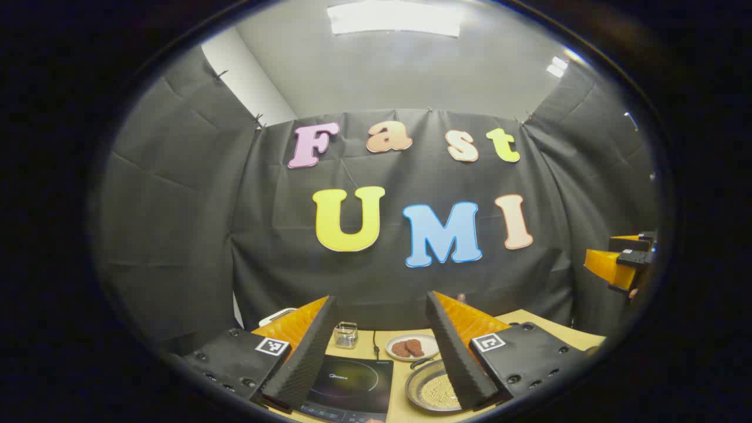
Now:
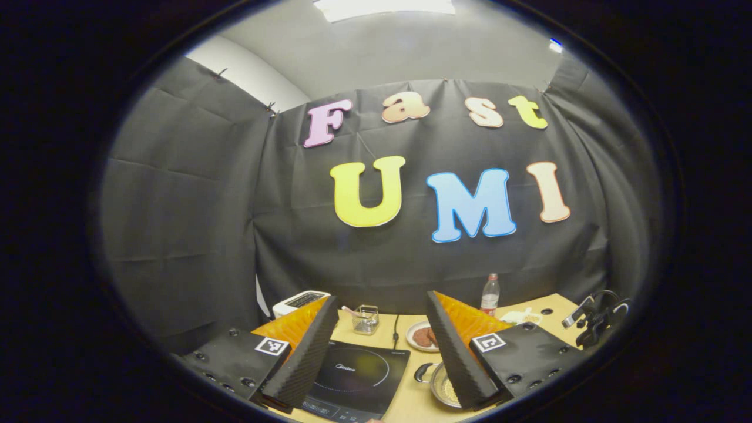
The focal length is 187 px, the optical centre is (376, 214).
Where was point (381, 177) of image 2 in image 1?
[361, 205]
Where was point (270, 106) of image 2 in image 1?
[257, 117]
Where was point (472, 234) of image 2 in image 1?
[442, 260]
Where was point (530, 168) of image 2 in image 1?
[498, 200]
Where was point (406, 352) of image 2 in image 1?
[390, 362]
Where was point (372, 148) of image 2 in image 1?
[354, 176]
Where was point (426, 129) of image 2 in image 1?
[407, 161]
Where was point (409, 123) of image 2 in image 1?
[391, 154]
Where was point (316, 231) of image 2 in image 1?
[296, 252]
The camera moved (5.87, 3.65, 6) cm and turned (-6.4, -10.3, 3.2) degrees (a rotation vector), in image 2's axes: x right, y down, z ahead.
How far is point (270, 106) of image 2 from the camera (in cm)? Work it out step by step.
In image 1: (257, 117)
Lens distortion: too large to triangulate
Depth: about 110.8 cm
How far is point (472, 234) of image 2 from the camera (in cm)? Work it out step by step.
In image 1: (442, 260)
Lens distortion: too large to triangulate
Depth: about 66.7 cm
